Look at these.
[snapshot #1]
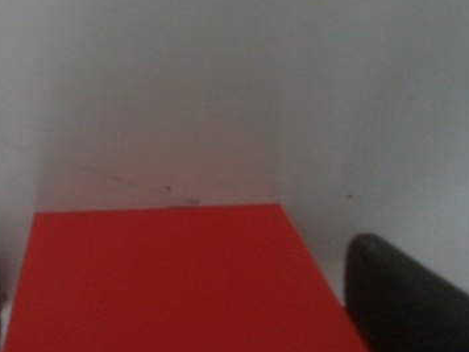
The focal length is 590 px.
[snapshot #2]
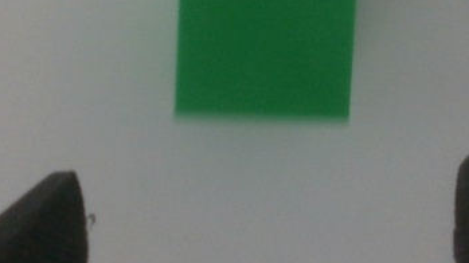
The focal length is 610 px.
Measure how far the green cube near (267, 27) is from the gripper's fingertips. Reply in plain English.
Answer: The green cube near (267, 27) lies roughly 0.055 m from the fingertips.
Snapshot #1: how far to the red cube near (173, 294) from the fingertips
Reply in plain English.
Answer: Distance from the fingertips to the red cube near (173, 294): 0.027 m.
